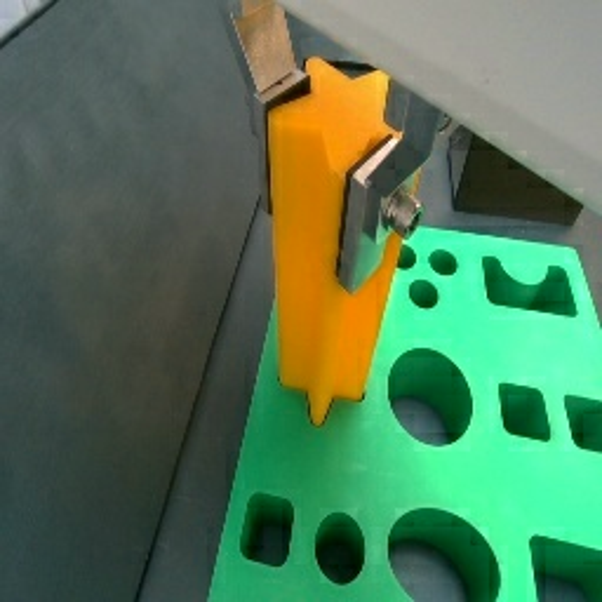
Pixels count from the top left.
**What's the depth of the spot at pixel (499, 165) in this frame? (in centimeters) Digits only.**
35.3

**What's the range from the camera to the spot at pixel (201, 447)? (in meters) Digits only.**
0.277

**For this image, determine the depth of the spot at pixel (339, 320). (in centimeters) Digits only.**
17.8

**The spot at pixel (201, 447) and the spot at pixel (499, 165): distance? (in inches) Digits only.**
13.1

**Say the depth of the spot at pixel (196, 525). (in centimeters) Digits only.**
25.0

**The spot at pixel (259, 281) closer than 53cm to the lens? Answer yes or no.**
Yes.

